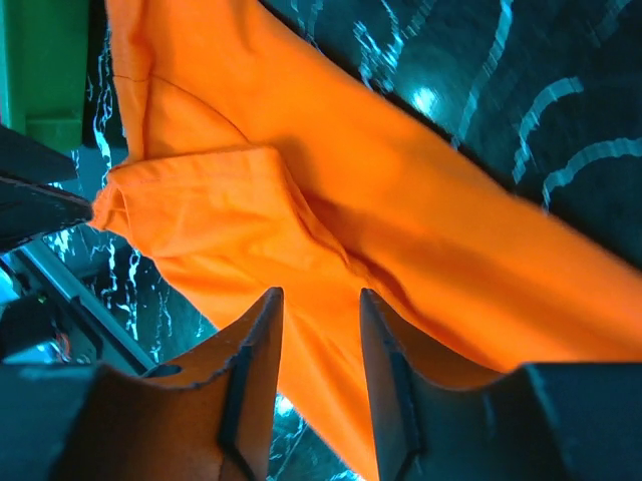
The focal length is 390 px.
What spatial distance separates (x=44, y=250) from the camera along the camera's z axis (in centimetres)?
45.9

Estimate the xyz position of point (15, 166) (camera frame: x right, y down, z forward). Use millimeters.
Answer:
(-176, -44, 221)

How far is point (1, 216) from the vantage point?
0.611 feet

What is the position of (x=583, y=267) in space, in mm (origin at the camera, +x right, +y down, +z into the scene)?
(100, 9, 151)

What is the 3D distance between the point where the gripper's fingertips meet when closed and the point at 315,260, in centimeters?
4.6

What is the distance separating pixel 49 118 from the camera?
30.0cm

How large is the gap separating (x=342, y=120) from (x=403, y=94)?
0.098 feet

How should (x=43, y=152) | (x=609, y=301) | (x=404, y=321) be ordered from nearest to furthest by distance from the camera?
(x=404, y=321)
(x=609, y=301)
(x=43, y=152)

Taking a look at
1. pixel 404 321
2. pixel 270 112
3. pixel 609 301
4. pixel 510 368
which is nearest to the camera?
pixel 404 321

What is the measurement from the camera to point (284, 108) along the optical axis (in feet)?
0.641

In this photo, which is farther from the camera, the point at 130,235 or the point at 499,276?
the point at 130,235

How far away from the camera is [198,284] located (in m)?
0.282

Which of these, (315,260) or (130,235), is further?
(130,235)

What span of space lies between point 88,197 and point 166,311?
0.133 m

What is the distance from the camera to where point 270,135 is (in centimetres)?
20.6

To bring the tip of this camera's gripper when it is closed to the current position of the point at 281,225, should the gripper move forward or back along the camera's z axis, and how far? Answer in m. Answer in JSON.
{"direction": "forward", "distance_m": 0.050}

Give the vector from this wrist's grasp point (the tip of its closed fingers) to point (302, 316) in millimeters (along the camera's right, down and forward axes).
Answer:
(-12, 23, 86)

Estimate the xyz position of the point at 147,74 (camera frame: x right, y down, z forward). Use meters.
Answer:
(-0.105, -0.101, 0.231)

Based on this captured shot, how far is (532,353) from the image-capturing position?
0.163 meters

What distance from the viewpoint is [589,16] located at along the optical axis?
0.135m

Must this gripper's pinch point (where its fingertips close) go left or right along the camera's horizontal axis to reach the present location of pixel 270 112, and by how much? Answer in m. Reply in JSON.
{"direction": "left", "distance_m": 0.026}

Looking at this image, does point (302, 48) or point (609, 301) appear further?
point (302, 48)

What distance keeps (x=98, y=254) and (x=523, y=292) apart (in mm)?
379

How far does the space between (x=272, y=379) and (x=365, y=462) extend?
16.1cm

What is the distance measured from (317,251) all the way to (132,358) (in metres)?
0.317

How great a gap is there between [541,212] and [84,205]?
22.5 cm

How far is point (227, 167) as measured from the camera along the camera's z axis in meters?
0.217
